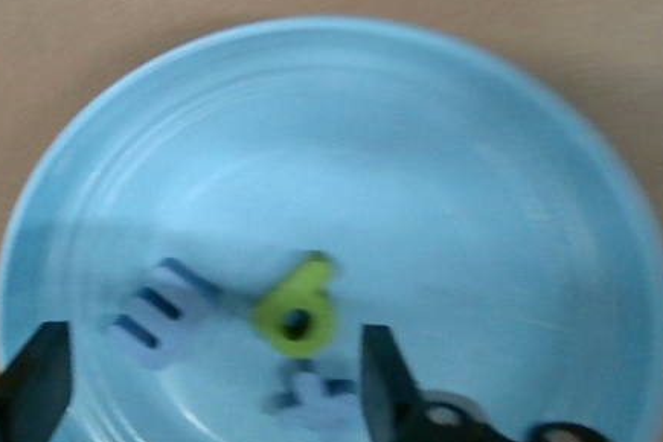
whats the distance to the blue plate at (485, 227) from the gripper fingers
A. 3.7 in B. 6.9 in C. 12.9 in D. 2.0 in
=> A. 3.7 in
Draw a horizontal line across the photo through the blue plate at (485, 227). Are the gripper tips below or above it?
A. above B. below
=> B. below
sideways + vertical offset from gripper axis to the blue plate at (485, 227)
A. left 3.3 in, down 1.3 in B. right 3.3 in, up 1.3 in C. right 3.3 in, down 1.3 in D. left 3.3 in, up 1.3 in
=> B. right 3.3 in, up 1.3 in
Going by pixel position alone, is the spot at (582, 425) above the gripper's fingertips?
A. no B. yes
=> A. no
